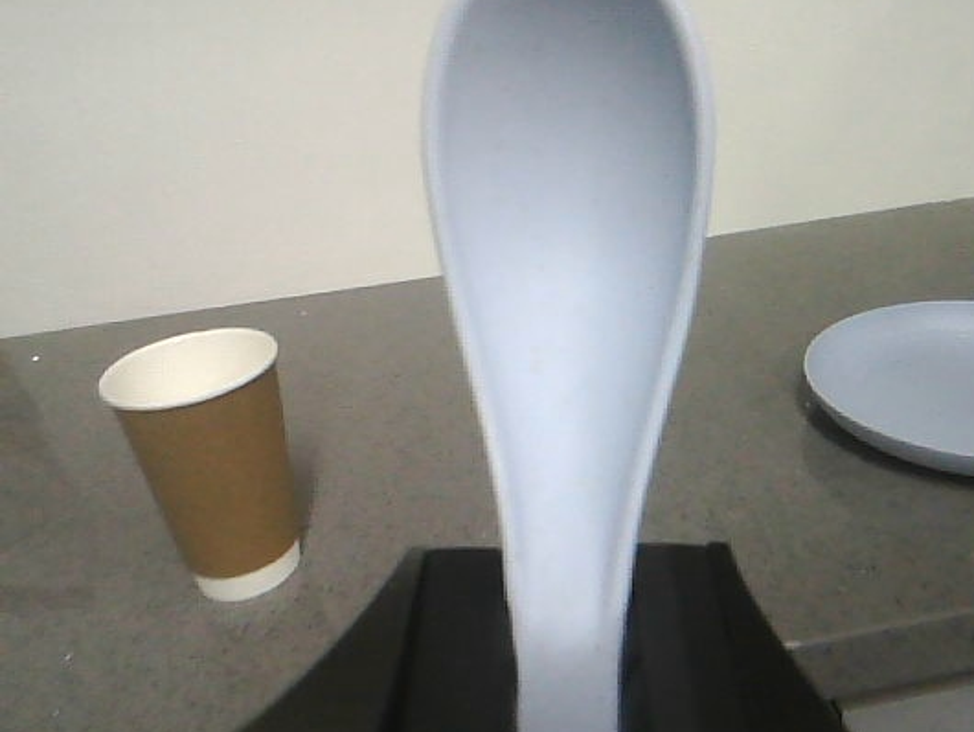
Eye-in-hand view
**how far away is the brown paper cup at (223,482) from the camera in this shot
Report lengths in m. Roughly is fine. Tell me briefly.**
Seen from the camera, the brown paper cup at (223,482) lies at a depth of 0.47m.

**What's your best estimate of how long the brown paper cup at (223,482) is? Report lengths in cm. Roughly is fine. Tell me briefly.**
Physically, the brown paper cup at (223,482) is about 15cm in length.

